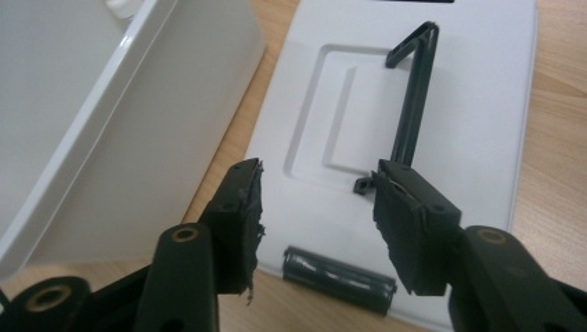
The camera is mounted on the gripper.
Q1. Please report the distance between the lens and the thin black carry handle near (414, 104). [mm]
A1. 169 mm

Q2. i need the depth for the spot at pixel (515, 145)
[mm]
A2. 186 mm

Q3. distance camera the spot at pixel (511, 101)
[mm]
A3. 194 mm

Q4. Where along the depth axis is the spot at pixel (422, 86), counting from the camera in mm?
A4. 171 mm

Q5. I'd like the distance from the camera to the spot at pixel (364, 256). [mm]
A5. 186 mm

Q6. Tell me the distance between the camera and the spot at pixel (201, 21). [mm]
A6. 193 mm

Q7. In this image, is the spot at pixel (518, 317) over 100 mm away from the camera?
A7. No

